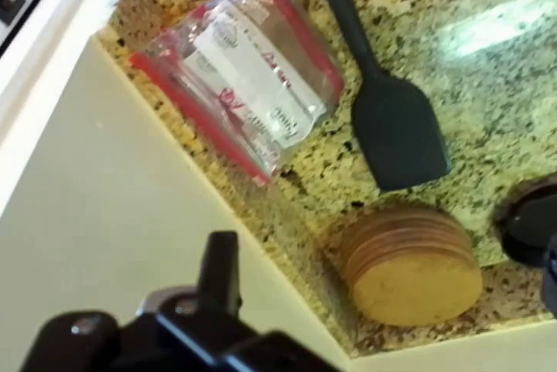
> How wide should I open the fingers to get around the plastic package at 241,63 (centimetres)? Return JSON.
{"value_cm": 16.3}
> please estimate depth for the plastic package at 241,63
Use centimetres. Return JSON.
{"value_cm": 53.3}
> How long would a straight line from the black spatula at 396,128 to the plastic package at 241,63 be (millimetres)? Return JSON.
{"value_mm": 215}
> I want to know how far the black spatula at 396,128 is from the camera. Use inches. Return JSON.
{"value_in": 25.9}
